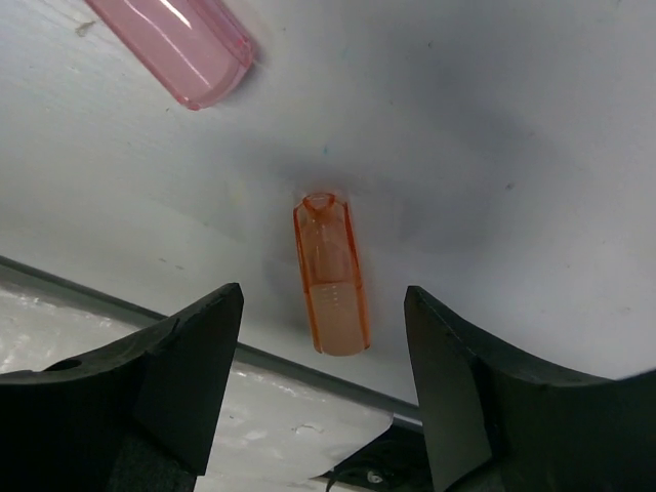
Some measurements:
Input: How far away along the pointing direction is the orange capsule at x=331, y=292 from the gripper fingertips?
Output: Approx. 0.4 inches.
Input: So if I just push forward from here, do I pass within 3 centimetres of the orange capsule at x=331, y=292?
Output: Yes.
